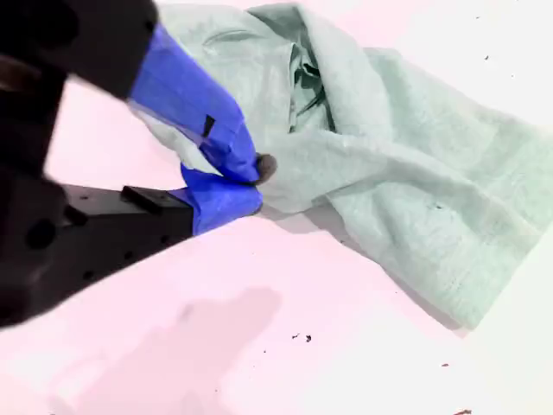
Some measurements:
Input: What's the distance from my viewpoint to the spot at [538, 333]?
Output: About 16.7 cm.
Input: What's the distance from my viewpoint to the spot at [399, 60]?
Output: About 20.9 cm.
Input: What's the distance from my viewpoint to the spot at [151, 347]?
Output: About 20.7 cm.
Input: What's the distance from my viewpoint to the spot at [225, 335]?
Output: About 19.9 cm.
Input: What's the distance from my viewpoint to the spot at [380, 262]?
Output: About 19.0 cm.
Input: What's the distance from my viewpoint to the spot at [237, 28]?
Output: About 23.3 cm.
